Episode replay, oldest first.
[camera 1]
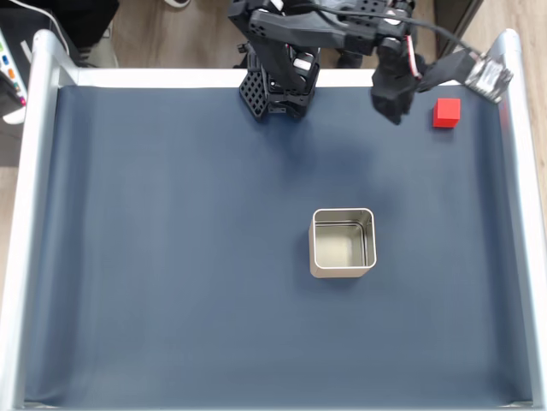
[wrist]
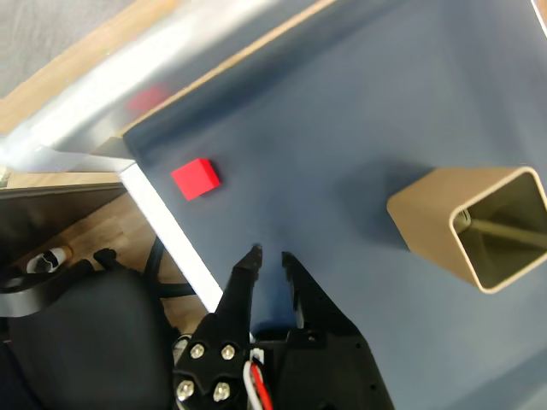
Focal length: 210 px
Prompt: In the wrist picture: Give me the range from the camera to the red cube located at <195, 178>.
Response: 19.1 cm.

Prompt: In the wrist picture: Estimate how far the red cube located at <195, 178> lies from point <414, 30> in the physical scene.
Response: 23.5 cm.

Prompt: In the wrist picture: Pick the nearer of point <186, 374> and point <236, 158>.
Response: Point <186, 374>.

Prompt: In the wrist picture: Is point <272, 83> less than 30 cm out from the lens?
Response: Yep.

